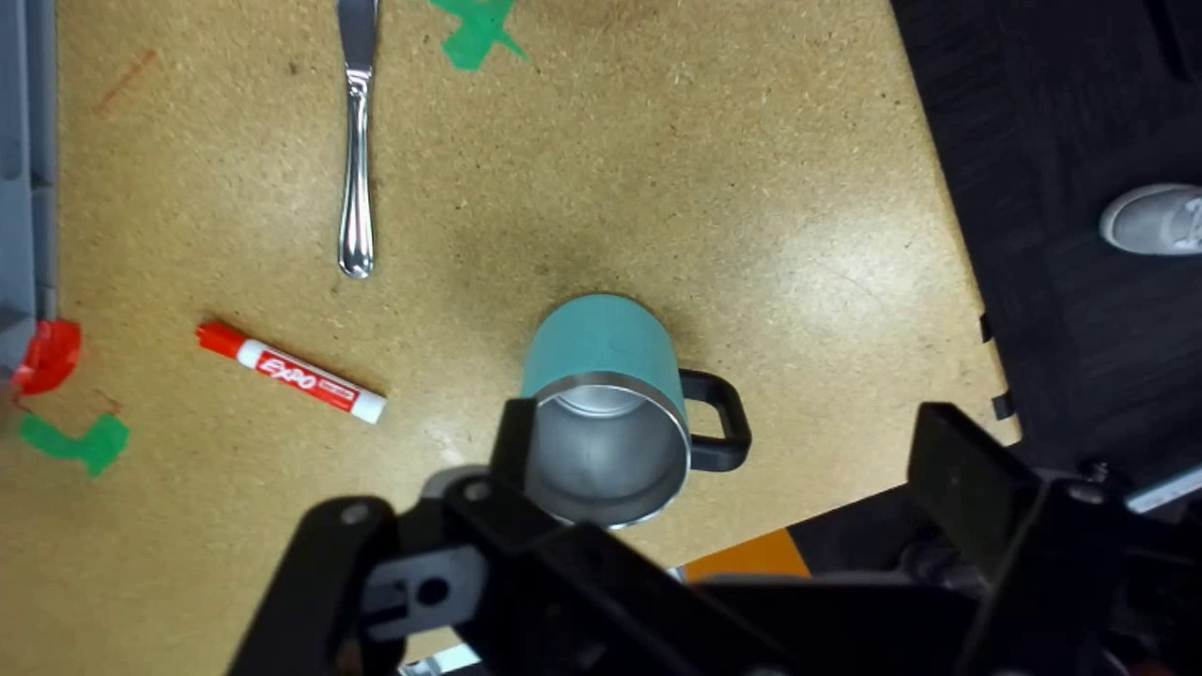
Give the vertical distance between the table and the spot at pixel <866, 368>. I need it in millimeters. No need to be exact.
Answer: around 0 millimetres
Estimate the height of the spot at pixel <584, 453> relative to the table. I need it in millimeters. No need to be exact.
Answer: around 56 millimetres
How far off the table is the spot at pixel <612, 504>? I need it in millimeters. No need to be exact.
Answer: around 96 millimetres
